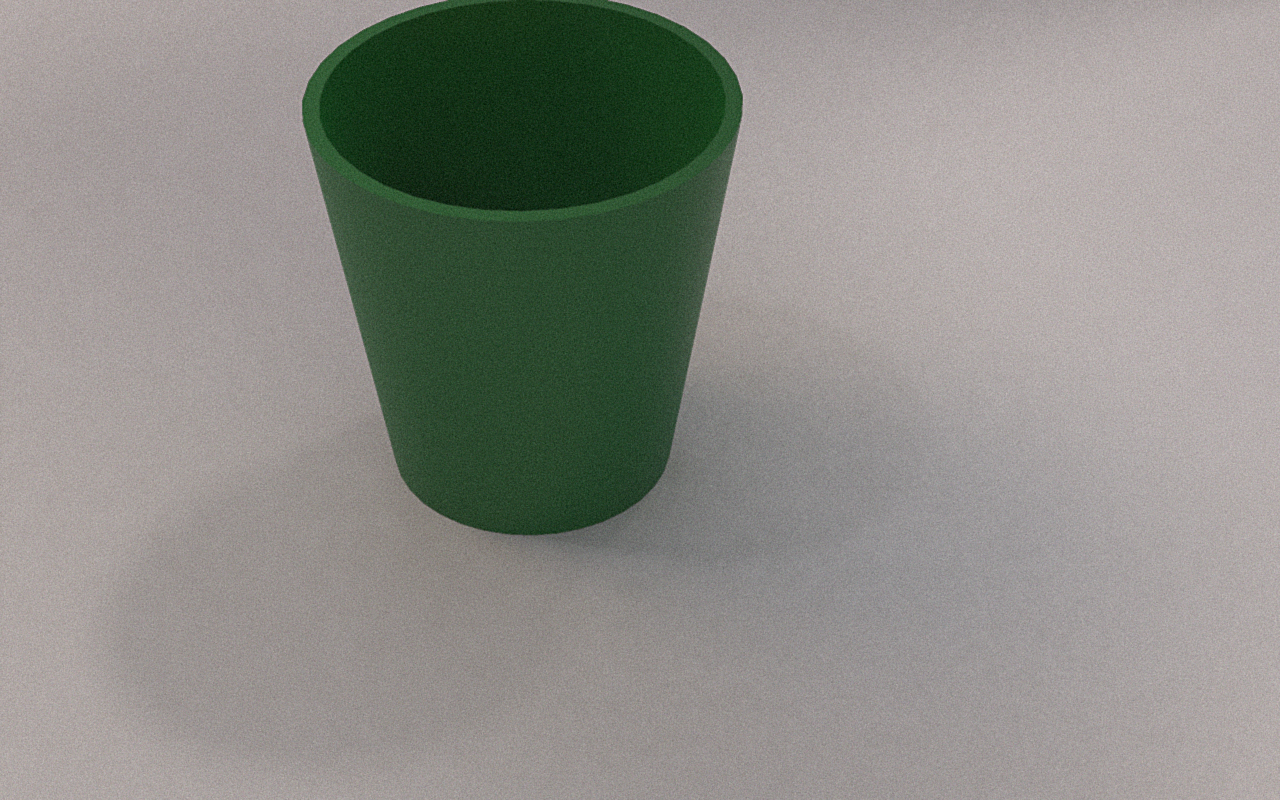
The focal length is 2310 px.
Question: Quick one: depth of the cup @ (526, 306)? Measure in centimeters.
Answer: About 38.9 cm

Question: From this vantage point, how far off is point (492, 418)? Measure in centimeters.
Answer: About 41.0 cm

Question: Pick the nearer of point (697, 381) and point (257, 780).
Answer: Point (257, 780)

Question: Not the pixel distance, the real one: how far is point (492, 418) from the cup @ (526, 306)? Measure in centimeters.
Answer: About 2.9 cm

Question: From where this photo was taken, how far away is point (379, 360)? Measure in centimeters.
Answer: About 41.9 cm

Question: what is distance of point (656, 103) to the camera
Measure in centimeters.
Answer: About 43.3 cm

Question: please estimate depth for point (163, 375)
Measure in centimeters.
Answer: About 47.1 cm

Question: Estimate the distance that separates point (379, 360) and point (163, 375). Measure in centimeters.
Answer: About 7.2 cm

